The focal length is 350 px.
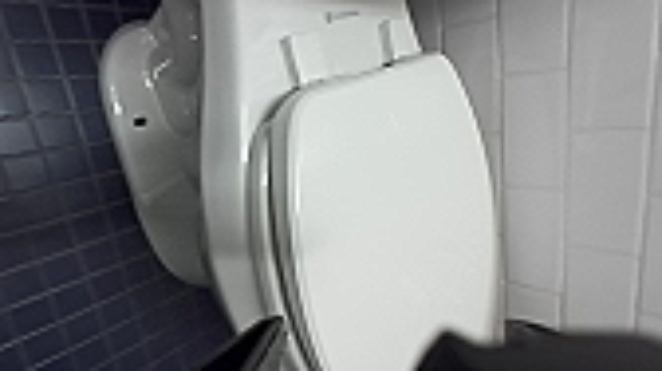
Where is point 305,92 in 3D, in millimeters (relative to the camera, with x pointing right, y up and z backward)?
(-17, 85, -293)

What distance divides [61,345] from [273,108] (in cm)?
54.8

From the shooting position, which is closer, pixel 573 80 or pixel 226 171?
pixel 226 171

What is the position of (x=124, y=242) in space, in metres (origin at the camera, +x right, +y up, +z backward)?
(-0.351, -0.082, -0.611)

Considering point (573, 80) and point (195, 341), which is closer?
point (573, 80)

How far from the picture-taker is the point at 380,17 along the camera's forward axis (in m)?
0.391

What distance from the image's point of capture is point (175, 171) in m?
0.640

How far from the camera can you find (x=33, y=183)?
0.516 meters

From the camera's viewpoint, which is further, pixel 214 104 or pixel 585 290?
pixel 585 290

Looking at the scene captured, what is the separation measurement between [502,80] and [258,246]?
1.437ft

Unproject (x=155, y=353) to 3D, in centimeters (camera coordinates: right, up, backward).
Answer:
(-32.1, -29.7, -66.2)

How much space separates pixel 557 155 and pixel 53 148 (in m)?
0.741

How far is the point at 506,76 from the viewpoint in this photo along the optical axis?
1.664 ft

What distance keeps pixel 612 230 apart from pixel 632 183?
2.79 inches

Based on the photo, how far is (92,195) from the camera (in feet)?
1.877

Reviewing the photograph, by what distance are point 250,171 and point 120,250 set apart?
0.452 meters

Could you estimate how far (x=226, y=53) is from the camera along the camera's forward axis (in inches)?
10.82

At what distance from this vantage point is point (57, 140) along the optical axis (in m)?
0.534

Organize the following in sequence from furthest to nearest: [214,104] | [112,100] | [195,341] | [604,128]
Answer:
1. [195,341]
2. [112,100]
3. [604,128]
4. [214,104]

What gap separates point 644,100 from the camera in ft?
1.404

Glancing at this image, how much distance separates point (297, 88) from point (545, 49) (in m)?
0.372

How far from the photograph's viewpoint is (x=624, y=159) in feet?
1.497

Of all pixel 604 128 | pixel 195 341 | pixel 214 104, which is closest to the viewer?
pixel 214 104
